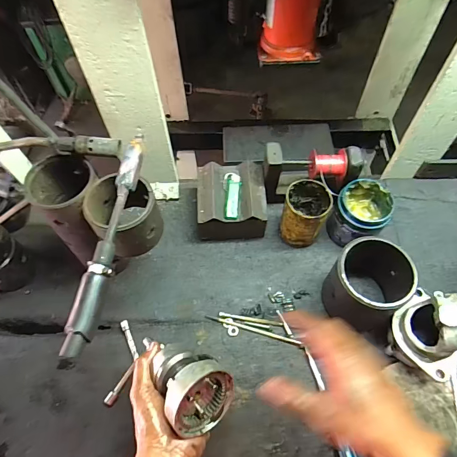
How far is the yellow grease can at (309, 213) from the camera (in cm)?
63.3
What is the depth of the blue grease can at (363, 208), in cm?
63.7
